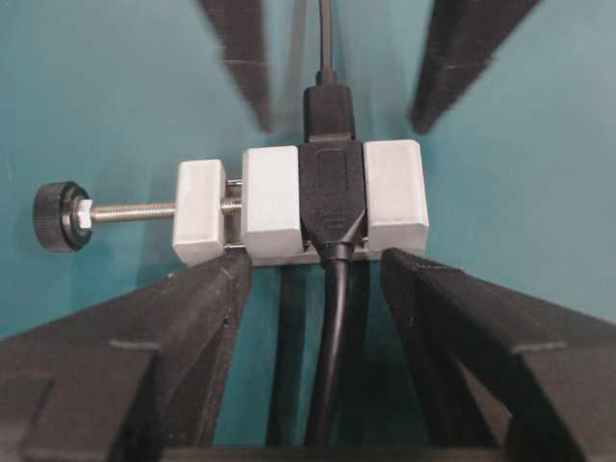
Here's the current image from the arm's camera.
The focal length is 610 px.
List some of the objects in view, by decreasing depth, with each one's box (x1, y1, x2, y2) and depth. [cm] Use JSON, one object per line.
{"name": "white clamp vise", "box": [172, 140, 429, 266], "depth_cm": 15.5}
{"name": "black cable connector", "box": [299, 84, 367, 447], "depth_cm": 15.5}

